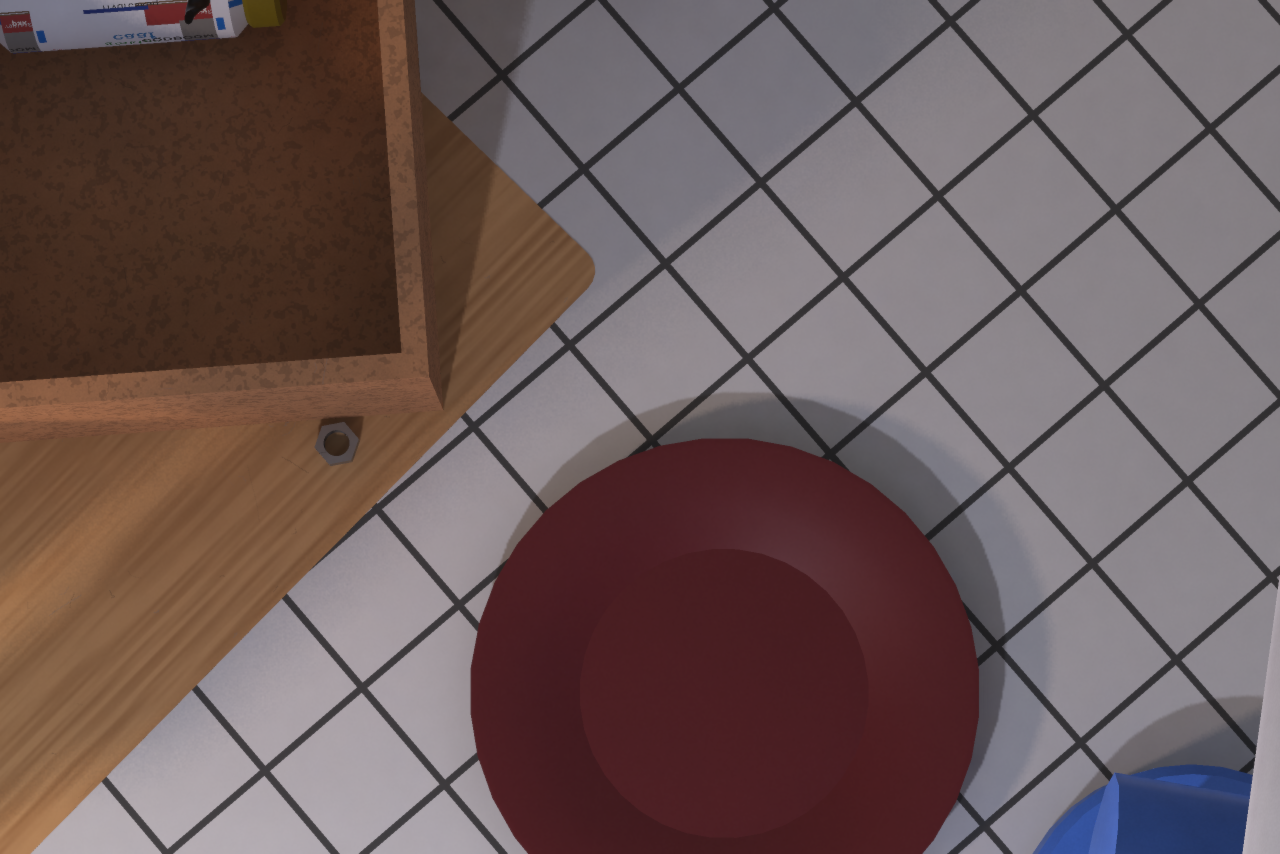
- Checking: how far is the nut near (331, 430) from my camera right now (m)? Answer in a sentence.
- Along the camera's viewing axis, the nut near (331, 430) is 1.80 meters out.
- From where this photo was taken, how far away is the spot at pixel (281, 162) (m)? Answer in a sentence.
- Judging by eye, the spot at pixel (281, 162) is 1.82 meters from the camera.
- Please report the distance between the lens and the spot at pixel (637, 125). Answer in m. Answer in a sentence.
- The distance from the camera to the spot at pixel (637, 125) comes out to 1.82 meters.
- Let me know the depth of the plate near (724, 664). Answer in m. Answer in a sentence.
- Looking through the camera, the plate near (724, 664) is about 1.79 meters away.
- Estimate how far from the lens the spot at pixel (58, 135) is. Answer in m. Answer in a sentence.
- Along the camera's viewing axis, the spot at pixel (58, 135) is 1.82 meters out.
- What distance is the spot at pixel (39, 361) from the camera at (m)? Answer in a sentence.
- The range from the camera to the spot at pixel (39, 361) is 1.81 meters.
